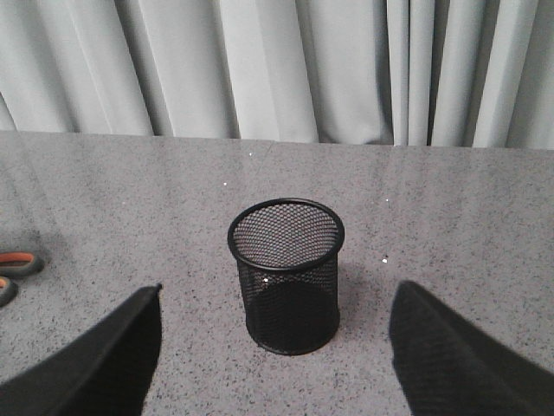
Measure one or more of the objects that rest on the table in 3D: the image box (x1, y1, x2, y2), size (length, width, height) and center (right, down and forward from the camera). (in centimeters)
- black mesh pen holder: [228, 198, 345, 355], [8.5, 8.5, 9.4], [0.9, 5.7, 34.8] cm

